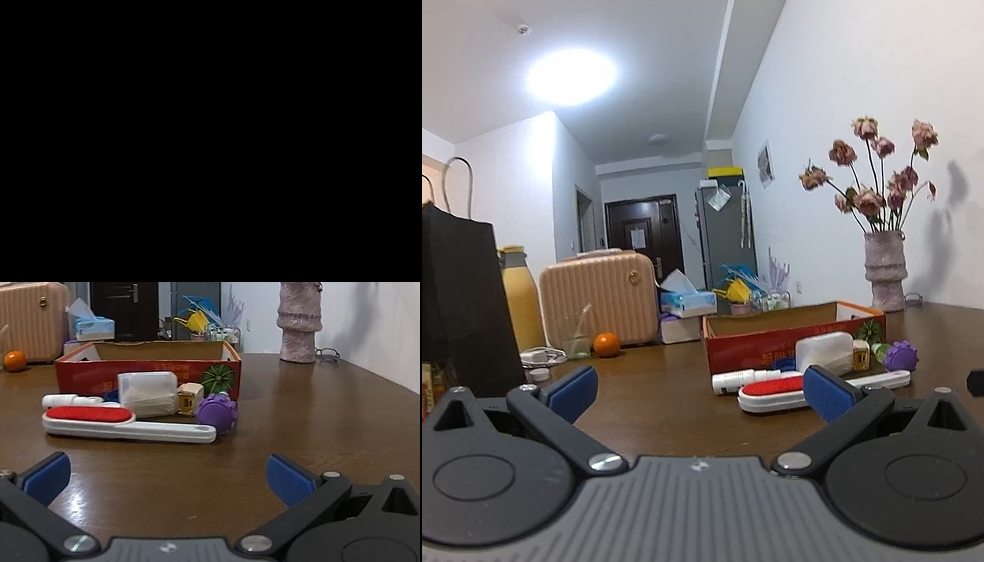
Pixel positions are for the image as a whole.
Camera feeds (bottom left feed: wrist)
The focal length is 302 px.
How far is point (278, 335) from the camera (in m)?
1.55
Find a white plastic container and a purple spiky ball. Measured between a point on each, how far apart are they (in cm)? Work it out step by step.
White plastic container: pixel (149, 393), depth ≈ 43.1 cm
Purple spiky ball: pixel (217, 411), depth ≈ 37.3 cm
Difference across the image ≈ 9.2 cm
Depth difference = 43.1 − 37.3 = 5.8 cm
Distance = √(difference across the image² + depth difference²) = √(9.2² + 5.8²) = 10.9 cm
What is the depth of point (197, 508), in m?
0.25
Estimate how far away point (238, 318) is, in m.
2.43
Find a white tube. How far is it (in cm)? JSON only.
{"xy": [71, 400], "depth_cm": 44.2}
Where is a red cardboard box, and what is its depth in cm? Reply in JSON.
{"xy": [103, 371], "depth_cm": 51.0}
